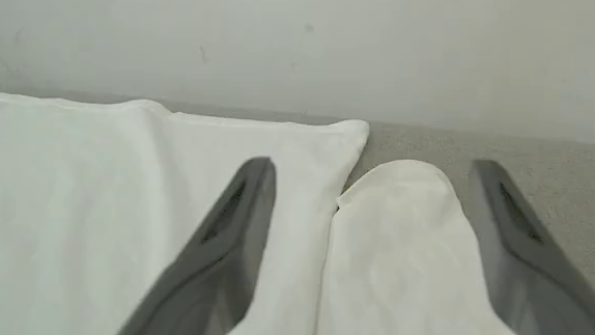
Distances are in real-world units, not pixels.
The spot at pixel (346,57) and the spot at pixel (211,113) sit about 0.160 m from each other.
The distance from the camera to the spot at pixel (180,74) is 0.612 m.
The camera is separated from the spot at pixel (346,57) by 0.559 m.
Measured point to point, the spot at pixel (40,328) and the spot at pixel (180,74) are 0.382 m apart.
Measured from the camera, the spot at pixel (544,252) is 0.078 m away.
